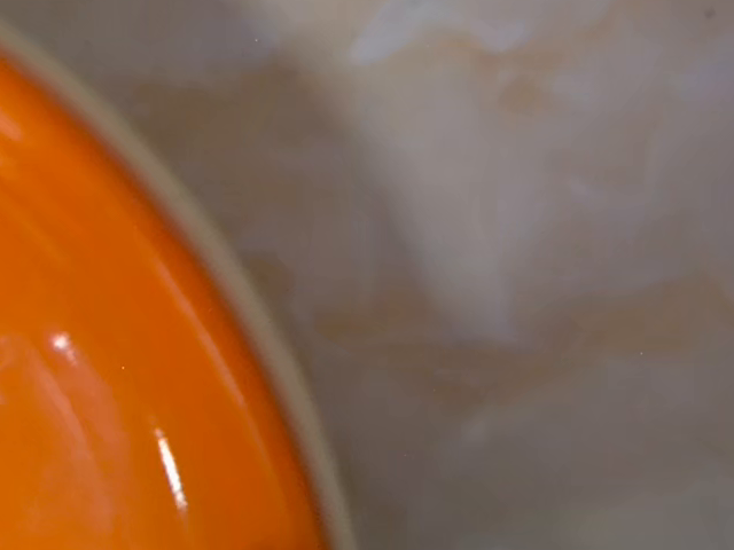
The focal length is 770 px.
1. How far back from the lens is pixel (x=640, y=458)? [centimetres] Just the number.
9.6
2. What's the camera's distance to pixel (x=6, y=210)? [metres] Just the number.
0.095
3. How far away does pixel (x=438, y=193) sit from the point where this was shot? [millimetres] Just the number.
92
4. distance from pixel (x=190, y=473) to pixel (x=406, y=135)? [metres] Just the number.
0.049
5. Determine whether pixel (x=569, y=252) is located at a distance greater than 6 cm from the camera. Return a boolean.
True
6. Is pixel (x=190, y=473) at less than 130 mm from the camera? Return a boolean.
True
